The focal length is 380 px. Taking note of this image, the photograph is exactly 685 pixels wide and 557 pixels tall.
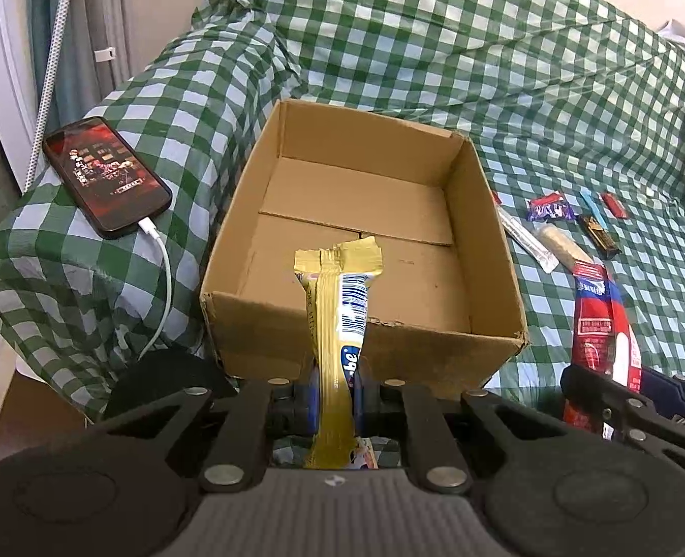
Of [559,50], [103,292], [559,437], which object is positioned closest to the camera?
[559,437]

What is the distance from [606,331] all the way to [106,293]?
330 millimetres

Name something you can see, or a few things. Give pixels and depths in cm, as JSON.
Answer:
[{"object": "phone", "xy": [107, 178], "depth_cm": 27.5}, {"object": "gold snack bar", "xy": [341, 315], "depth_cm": 14.3}]

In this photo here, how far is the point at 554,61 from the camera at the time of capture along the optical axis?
63.4 cm

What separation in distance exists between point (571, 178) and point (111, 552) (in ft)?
3.015

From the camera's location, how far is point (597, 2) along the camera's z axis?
21.12 inches

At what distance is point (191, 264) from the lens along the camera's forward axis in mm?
344

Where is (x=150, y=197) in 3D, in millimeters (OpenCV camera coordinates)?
(-162, -68, 285)

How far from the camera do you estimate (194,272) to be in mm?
348

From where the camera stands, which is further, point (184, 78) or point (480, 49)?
point (480, 49)

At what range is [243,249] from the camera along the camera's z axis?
0.399 meters

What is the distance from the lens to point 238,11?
60.0 centimetres

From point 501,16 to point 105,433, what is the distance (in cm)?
87.2

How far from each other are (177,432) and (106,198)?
269 mm

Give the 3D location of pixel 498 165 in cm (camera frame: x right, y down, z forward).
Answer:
(31.5, -22.6, 69.1)

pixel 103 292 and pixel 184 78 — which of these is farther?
pixel 184 78

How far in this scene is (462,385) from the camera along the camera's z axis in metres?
0.352

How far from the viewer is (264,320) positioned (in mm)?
287
